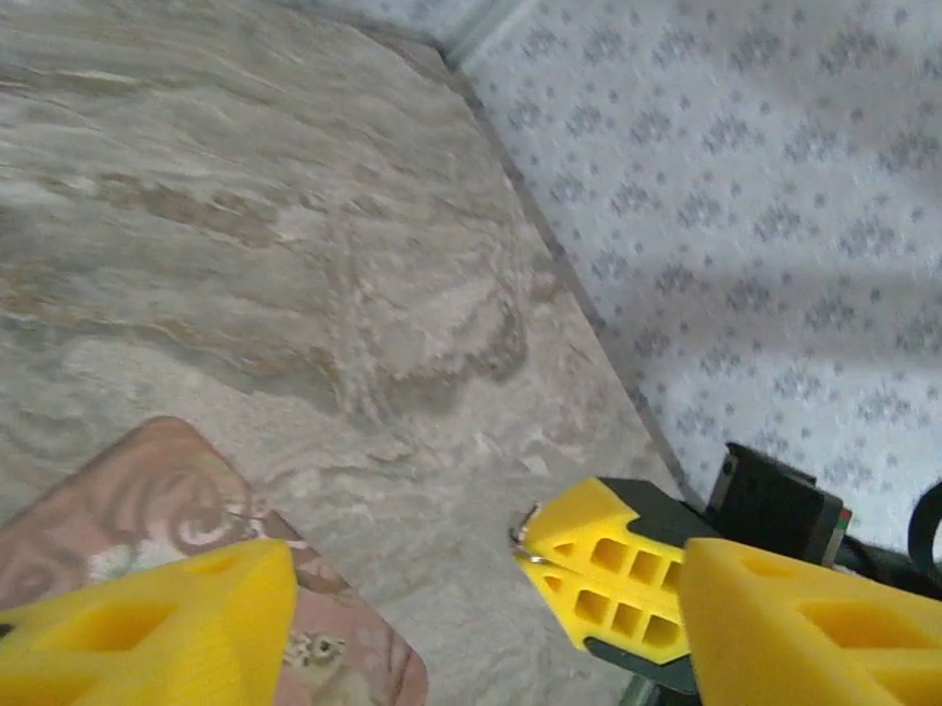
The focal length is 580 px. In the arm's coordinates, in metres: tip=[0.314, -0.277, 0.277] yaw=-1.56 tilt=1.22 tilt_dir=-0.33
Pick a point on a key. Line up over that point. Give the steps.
Key: at (533, 558)
Going straight down, the gripper lands at: (81, 699)
Gap right in the image ≈ 0.077 m
Gap up in the image ≈ 0.032 m
Image right, in the arm's axes = (cos(yaw), sin(yaw)) = (cos(-1.56), sin(-1.56)) = (0.011, -1.000)
Image up, in the arm's axes = (-sin(yaw), cos(yaw)) = (1.000, 0.011)
Move = gap right × image right + gap up × image up = 0.077 × (0.011, -1.000) + 0.032 × (1.000, 0.011) = (0.033, -0.077) m
Target = tip + move = (0.314, -0.277) + (0.033, -0.077) = (0.347, -0.354) m
Length of the move = √(0.033² + (-0.077)²) = 0.084 m
Lined up to begin with (within 0.02 m)? 0.084 ≥ 0.02, so no
